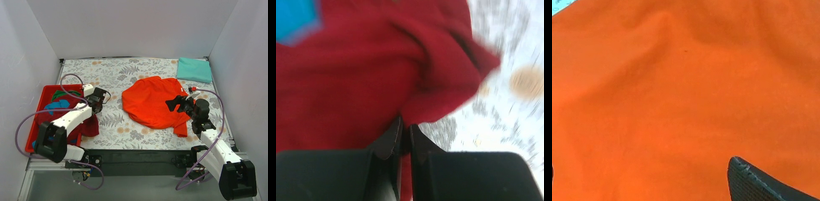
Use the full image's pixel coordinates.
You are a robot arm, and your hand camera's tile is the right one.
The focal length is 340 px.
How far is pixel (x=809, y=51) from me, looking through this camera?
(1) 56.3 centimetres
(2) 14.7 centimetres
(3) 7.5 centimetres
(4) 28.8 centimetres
(4)

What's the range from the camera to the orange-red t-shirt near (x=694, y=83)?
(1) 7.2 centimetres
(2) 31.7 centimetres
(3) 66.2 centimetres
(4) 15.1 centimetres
(2)

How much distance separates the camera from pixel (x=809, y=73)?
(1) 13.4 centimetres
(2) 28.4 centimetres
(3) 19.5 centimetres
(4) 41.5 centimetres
(2)

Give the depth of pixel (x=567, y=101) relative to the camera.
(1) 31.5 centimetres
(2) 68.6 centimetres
(1)

